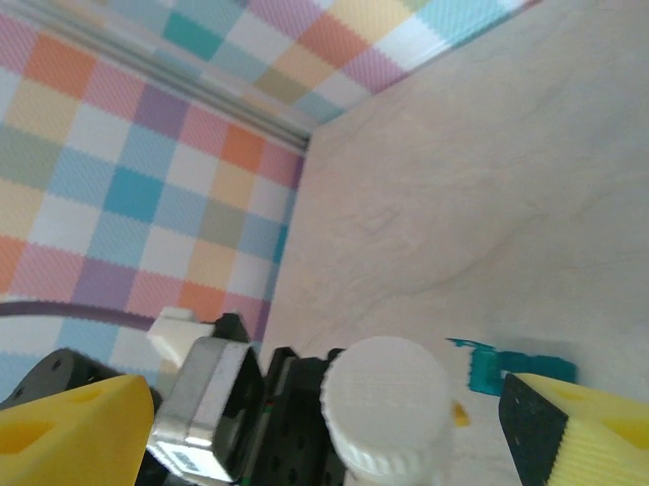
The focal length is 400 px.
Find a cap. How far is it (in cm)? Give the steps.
Location: (385, 400)
Edges: (321, 411), (451, 411)
Span in pixels = 451 − 321 = 130 px
Real span ≈ 4.0 cm
Depth = focal length × real span / span in pixels = 400 × 4.0 / 130 = 12.3 cm
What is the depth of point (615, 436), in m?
0.063
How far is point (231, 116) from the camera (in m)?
0.852
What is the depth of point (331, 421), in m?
0.124
